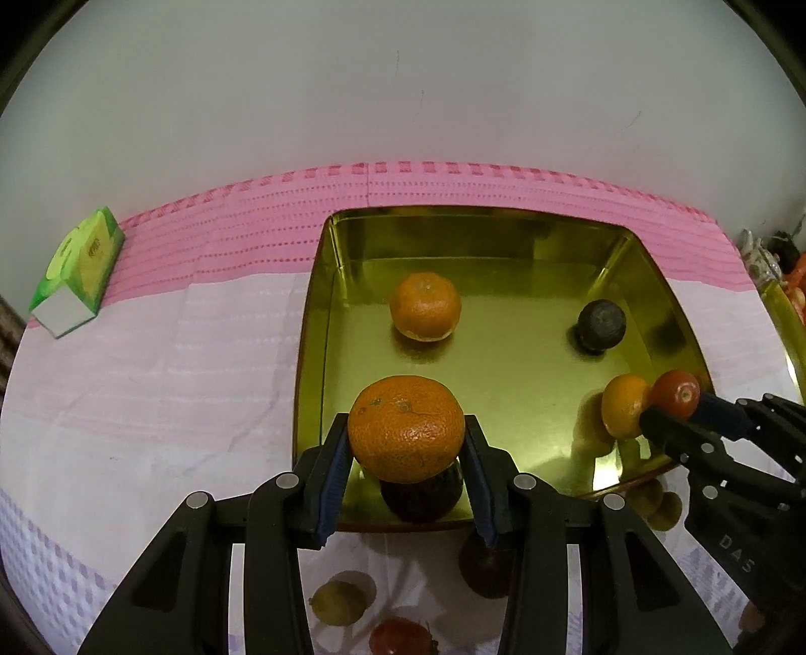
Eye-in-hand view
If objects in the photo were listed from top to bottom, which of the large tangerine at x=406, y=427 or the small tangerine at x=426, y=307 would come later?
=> the large tangerine
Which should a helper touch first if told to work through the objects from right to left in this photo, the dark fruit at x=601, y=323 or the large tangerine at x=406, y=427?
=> the dark fruit
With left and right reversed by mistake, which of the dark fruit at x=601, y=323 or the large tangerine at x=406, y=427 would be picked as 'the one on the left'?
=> the dark fruit
